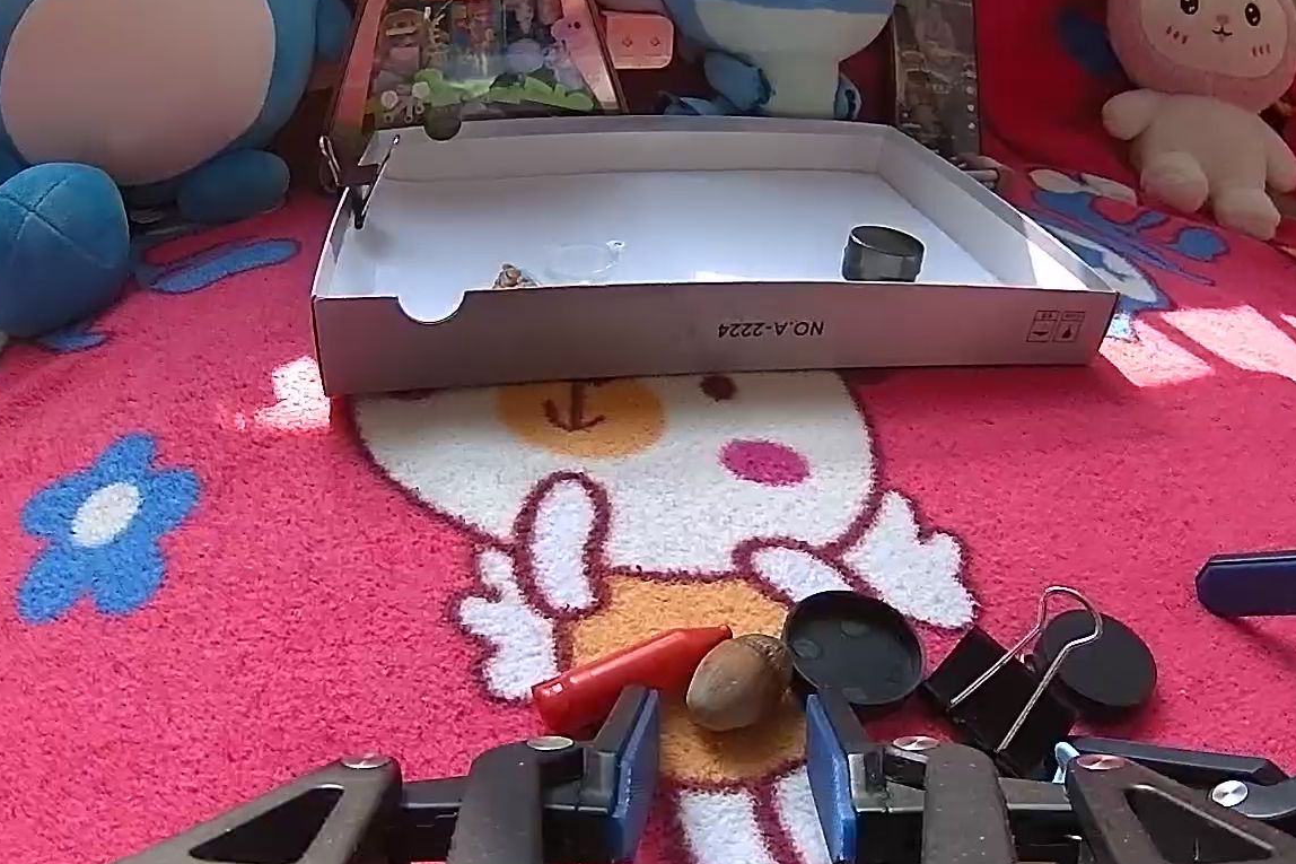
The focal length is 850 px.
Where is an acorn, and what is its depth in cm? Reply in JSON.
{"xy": [740, 680], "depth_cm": 16.9}
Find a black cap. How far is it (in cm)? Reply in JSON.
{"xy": [852, 648], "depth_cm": 19.1}
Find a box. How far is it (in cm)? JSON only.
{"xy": [709, 330], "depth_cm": 27.1}
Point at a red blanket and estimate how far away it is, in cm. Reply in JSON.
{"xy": [1082, 468], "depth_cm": 27.3}
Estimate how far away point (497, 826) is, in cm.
8.1
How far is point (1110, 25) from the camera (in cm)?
55.8
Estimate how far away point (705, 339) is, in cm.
27.3
